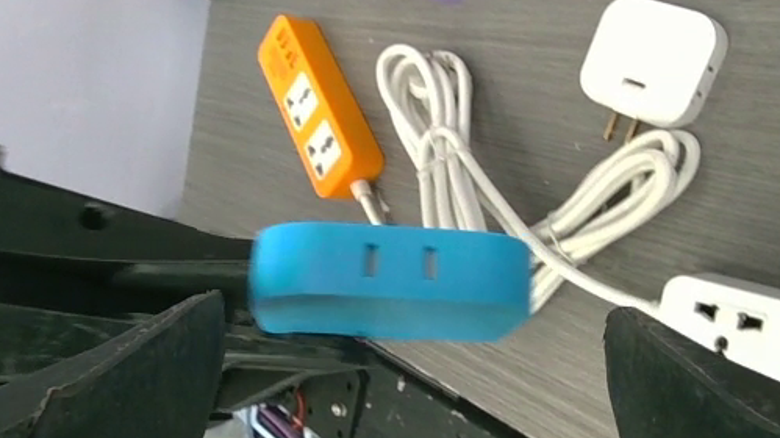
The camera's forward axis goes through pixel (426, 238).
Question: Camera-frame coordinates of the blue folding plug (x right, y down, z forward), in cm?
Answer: (-1.6, 0.9, 14.2)

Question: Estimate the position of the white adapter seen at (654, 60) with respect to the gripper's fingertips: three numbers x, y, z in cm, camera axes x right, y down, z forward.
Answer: (11.6, -10.5, 18.5)

